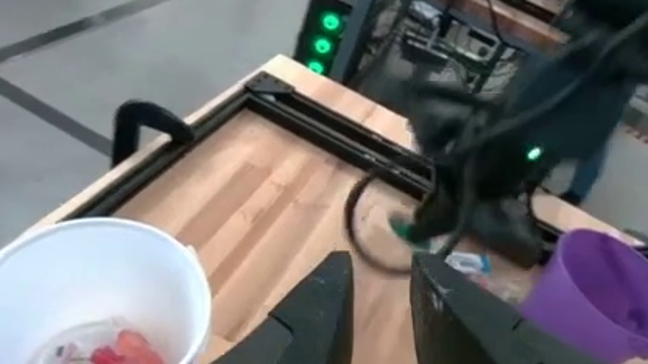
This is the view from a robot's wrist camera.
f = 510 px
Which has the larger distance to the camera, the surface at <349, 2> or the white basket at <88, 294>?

surface at <349, 2>

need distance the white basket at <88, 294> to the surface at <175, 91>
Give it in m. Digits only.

1.94

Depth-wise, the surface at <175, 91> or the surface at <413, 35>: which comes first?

surface at <175, 91>

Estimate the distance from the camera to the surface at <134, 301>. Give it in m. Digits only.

0.42

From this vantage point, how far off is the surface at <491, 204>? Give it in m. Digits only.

0.38

